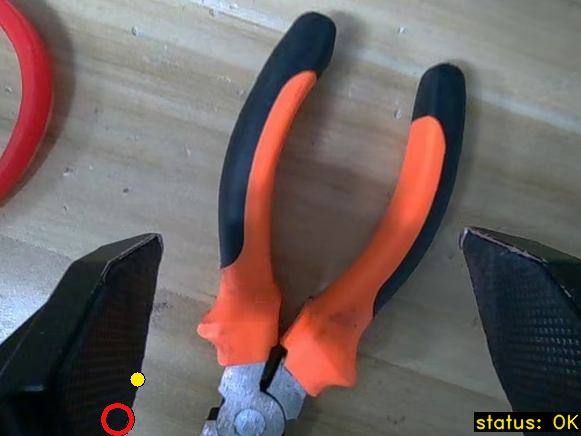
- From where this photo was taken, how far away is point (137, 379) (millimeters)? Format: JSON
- {"answer_mm": 84}
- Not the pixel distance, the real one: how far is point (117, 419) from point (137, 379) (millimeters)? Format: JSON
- {"answer_mm": 10}
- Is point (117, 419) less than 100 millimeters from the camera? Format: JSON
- {"answer": true}
